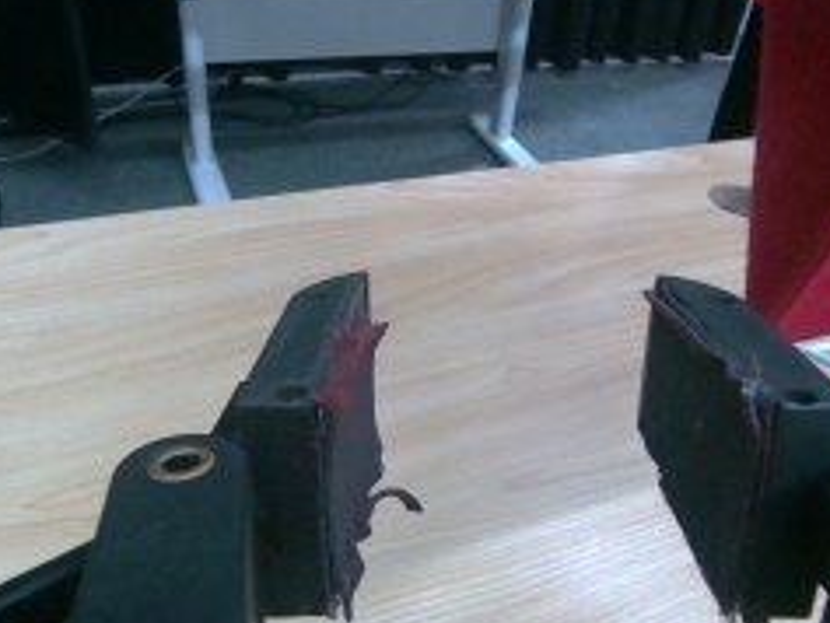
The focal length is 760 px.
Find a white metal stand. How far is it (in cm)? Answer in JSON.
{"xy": [246, 26], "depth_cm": 154.9}
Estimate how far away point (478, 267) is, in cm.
41.7
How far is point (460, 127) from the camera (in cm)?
201.1
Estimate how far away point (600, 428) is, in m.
0.324
